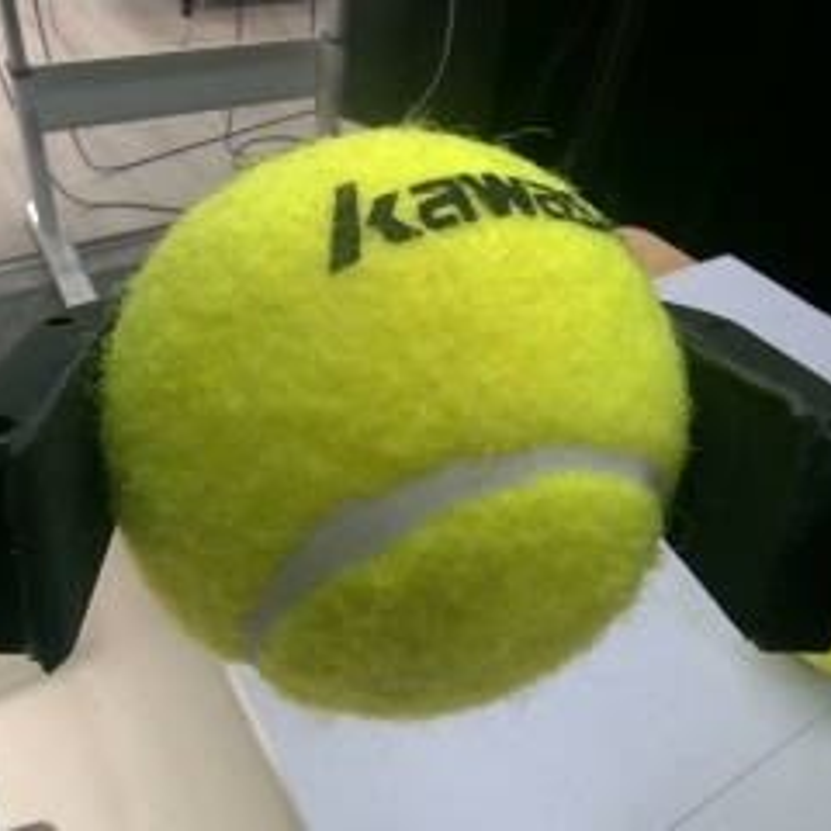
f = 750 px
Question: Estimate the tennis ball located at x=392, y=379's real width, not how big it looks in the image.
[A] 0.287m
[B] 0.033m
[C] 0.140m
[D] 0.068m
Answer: [D]

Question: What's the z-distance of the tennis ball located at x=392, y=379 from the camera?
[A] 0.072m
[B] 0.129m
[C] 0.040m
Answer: [A]

